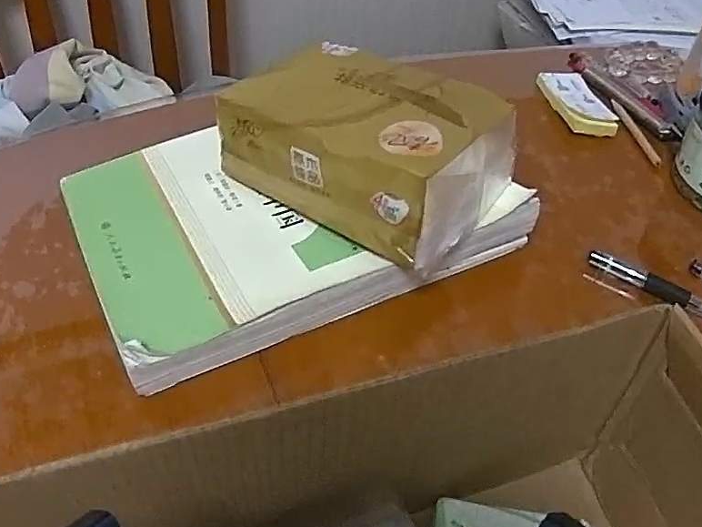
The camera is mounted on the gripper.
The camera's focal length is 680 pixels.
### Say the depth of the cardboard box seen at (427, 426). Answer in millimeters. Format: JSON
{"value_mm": 214}

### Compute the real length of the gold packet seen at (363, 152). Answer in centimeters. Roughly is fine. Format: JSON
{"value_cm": 14}

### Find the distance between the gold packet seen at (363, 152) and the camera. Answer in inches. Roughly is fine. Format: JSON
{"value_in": 12}

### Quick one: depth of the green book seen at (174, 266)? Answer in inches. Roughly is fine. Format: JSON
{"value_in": 13}

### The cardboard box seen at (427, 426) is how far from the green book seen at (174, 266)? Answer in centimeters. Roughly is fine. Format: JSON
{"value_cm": 17}

